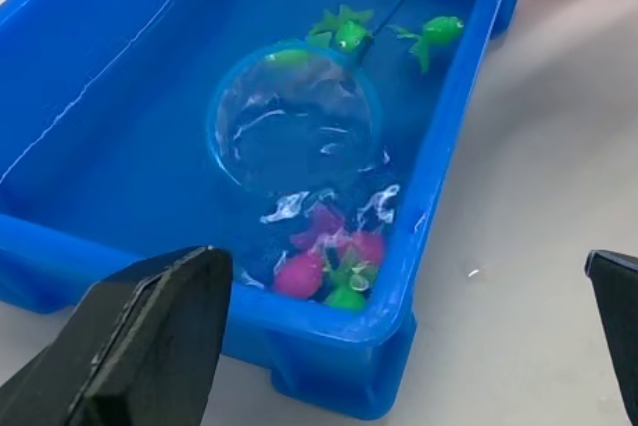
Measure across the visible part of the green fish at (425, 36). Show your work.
Actual size ≈ 2.9 cm
Opposite edges: (409, 49), (452, 17)
Size in pixels = √((452 - 409)² + (49 - 17)²) = 54 px
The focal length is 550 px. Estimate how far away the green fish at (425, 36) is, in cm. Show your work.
Depth = focal length · actual size / size in pixels = 550 · 2.9 / 54 = 29.5 cm
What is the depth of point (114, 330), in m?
0.063
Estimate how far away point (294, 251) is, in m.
0.220
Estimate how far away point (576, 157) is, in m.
0.286
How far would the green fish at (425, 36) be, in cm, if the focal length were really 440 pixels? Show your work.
Depth = focal length · actual size / size in pixels = 440 · 2.9 / 54 = 23.6 cm
